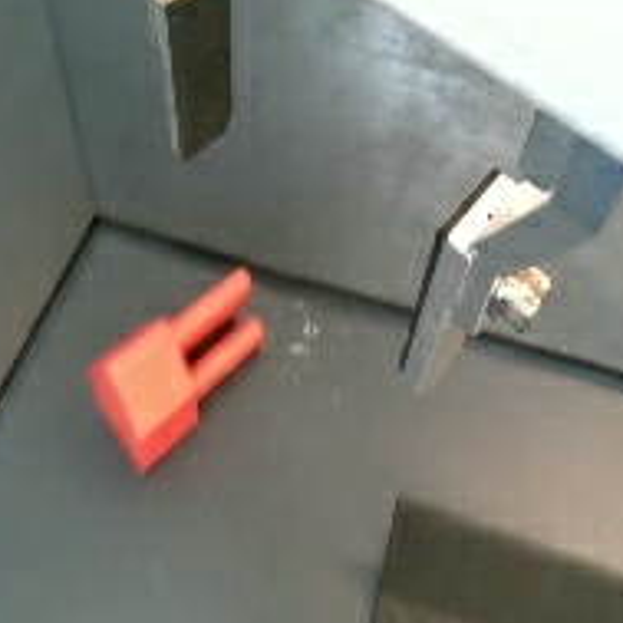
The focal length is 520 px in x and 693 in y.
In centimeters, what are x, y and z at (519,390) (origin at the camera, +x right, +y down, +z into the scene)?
(13.4, 3.9, 34.5)

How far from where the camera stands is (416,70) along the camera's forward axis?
0.353 m

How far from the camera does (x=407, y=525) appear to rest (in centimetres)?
26.2

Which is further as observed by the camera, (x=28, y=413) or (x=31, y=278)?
(x=31, y=278)

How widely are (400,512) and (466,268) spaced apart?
16.8 cm

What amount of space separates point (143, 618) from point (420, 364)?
0.661 feet

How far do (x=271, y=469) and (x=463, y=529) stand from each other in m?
0.110

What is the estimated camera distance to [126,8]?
37.8 cm

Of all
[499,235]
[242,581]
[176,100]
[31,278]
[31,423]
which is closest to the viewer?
[499,235]

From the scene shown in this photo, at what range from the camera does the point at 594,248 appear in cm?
34.4

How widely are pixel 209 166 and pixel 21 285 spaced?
0.474ft

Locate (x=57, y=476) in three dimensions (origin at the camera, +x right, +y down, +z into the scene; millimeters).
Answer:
(-151, 74, 293)

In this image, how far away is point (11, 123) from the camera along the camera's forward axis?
13.62 inches

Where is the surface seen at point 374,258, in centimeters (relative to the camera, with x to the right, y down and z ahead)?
(4.3, -2.7, 36.3)

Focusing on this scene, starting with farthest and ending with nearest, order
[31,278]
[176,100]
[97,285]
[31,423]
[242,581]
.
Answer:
[97,285]
[31,278]
[31,423]
[242,581]
[176,100]

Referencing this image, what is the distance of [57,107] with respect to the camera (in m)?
0.378

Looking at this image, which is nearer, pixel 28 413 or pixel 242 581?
pixel 242 581

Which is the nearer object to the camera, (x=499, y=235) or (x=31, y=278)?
(x=499, y=235)

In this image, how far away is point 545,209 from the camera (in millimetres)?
101

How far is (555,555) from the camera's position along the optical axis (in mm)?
254

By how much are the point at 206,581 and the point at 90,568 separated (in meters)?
0.064

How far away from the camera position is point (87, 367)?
0.331 meters

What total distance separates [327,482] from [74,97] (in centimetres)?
29.0
